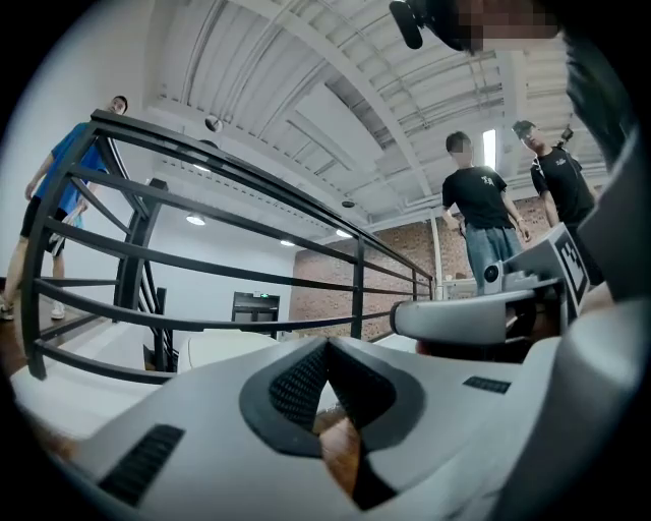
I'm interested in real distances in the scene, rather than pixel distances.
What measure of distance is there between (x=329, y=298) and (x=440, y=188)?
4835mm

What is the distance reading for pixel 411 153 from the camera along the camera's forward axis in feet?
7.339

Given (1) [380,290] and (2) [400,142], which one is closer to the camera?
(1) [380,290]

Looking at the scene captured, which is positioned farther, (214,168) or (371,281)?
(371,281)

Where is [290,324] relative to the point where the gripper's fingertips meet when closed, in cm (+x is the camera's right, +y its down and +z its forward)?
(-15.2, 22.3, 48.2)

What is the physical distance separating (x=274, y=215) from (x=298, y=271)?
2914 millimetres

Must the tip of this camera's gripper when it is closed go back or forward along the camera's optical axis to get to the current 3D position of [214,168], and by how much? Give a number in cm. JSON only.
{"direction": "forward", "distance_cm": 34.7}

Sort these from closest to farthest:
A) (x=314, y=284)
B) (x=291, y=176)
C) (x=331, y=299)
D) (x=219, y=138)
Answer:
1. (x=314, y=284)
2. (x=219, y=138)
3. (x=291, y=176)
4. (x=331, y=299)

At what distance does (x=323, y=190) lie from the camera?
11.692 ft

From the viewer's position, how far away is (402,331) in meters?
0.089

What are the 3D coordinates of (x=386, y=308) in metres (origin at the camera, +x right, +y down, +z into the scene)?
(1.677, 1.443, 3.973)

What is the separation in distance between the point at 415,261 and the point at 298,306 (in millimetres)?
4827

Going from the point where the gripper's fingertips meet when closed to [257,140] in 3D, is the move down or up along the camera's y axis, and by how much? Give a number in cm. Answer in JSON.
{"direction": "up", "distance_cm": 225.9}

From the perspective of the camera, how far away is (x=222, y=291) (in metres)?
4.764

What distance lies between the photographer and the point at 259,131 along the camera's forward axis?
87.89 inches

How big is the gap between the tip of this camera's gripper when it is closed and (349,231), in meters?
0.913

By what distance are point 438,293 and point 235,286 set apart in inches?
249.06

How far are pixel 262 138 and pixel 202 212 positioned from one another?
9.751 ft

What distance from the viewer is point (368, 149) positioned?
2.217 meters

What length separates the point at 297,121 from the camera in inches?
72.13

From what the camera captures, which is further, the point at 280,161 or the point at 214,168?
the point at 280,161

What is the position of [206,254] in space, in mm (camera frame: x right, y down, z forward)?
(-3951, -66, 4379)

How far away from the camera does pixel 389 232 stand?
173.06 inches

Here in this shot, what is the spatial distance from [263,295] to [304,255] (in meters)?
2.465

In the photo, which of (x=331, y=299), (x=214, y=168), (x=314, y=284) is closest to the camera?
(x=214, y=168)

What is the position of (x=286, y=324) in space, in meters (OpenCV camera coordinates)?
(-0.157, 0.271, 0.578)

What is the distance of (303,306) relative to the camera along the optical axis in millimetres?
6127
